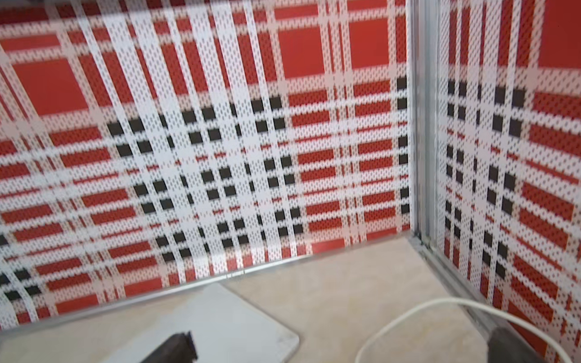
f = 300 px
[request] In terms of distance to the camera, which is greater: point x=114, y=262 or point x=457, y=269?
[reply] That's point x=114, y=262.
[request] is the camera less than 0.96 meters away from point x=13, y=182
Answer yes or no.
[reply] yes
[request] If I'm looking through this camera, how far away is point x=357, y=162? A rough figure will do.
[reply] Around 0.57 meters.
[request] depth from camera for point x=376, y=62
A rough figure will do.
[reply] About 0.51 meters.
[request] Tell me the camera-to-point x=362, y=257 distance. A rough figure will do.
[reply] Its depth is about 0.55 meters.
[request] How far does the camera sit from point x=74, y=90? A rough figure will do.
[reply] Estimated at 0.50 meters.
